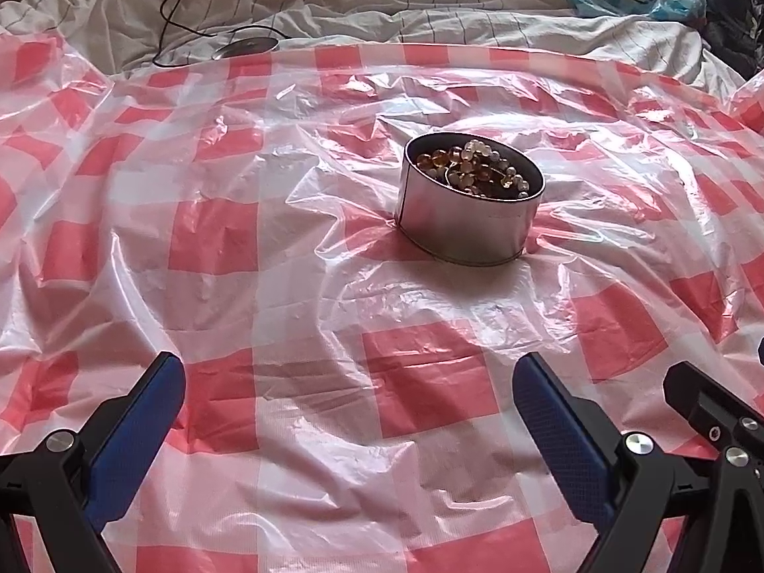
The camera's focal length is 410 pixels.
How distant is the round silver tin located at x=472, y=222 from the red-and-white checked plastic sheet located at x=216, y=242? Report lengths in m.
Around 0.157 m, point to point.
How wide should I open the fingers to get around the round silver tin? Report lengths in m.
My estimate is 0.088 m.
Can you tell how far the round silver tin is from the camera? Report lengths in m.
It's 0.236 m away.
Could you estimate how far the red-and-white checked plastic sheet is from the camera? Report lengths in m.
It's roughly 0.247 m from the lens.
